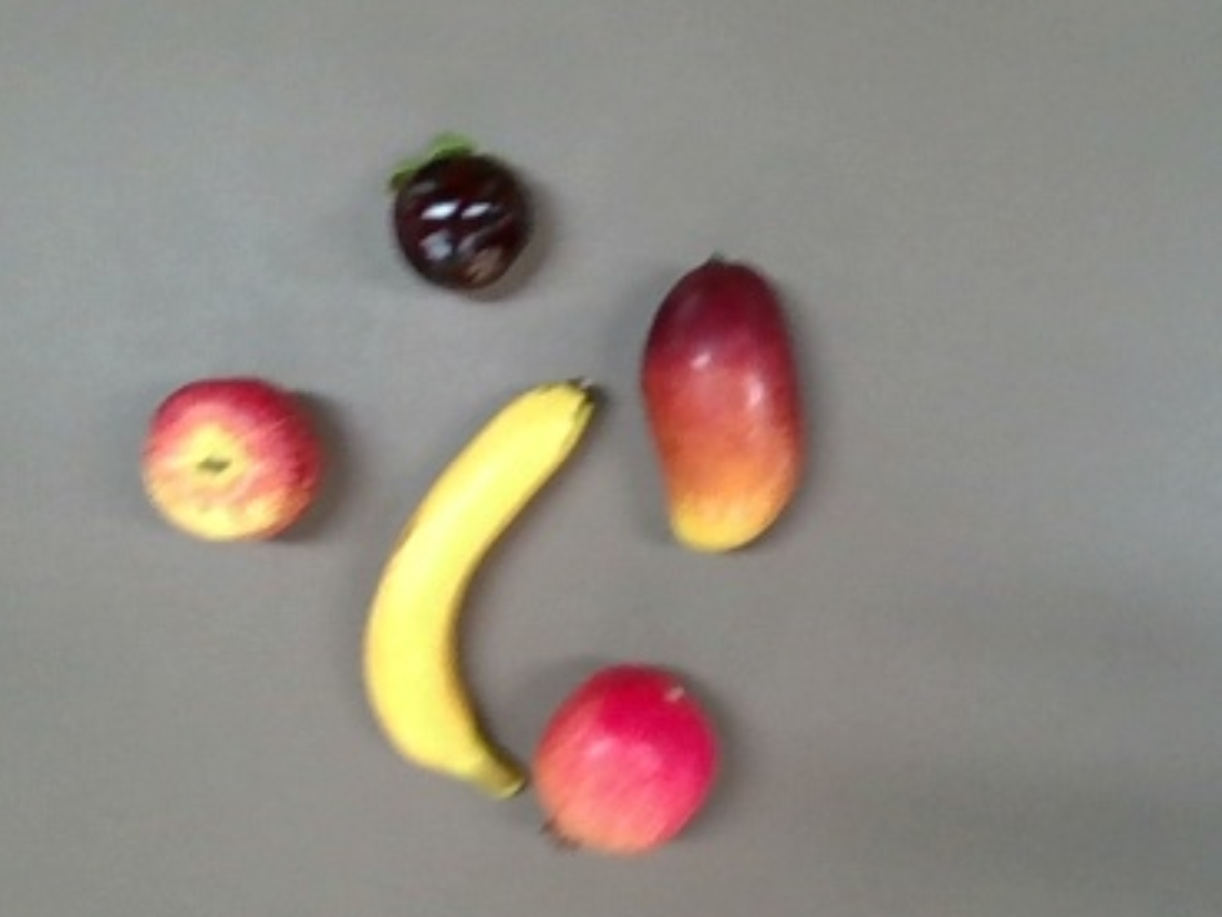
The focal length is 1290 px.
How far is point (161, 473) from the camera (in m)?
0.541
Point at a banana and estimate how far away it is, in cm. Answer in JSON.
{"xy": [503, 466], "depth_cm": 55.7}
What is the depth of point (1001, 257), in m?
0.573
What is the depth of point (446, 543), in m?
0.559
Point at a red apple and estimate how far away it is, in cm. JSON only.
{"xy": [230, 443], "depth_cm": 53.6}
